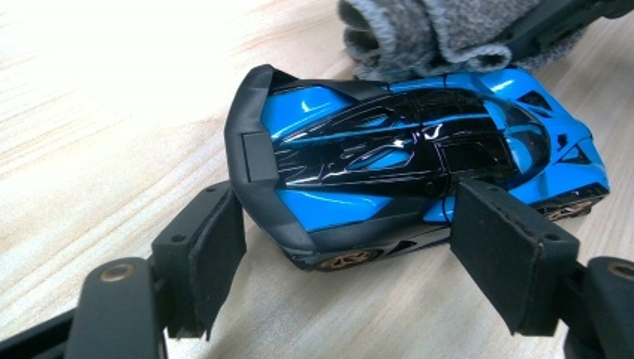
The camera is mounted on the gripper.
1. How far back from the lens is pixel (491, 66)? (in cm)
12.9 cm
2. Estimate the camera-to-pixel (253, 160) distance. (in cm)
8.5 cm
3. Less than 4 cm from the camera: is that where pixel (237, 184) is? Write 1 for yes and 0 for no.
0
